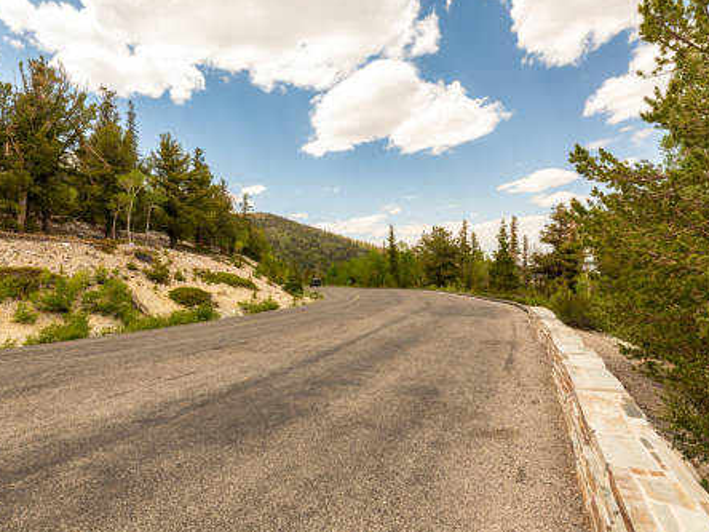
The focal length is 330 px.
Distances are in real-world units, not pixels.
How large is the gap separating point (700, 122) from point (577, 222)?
170cm

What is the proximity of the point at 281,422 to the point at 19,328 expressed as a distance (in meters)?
11.6

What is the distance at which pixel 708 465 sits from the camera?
381 cm

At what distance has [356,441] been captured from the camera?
12.3ft

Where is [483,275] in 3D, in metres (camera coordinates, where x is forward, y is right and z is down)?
(52.20, 18.27, 1.73)

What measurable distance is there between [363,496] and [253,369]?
3.90 m

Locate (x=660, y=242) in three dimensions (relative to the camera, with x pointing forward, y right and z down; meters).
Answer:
(4.42, 3.49, -0.25)

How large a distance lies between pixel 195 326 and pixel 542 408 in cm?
1127

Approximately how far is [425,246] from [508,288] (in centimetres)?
1803

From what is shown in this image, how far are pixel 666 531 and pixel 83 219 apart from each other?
38754 millimetres

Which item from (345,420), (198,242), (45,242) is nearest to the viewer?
(345,420)

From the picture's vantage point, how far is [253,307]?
17.6 m

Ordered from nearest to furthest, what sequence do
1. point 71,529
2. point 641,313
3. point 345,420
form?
point 71,529, point 345,420, point 641,313

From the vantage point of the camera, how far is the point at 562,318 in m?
14.4

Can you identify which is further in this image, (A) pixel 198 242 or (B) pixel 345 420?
(A) pixel 198 242

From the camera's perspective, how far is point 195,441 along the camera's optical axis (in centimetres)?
343

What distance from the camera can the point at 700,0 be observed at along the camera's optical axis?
15.0 ft

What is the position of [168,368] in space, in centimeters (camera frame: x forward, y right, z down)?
(598, -377, 206)

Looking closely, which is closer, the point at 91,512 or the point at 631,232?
the point at 91,512

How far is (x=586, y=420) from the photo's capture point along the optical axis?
3.42 meters

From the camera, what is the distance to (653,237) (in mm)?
4509

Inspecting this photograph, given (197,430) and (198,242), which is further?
(198,242)

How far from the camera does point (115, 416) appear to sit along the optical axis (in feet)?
12.7
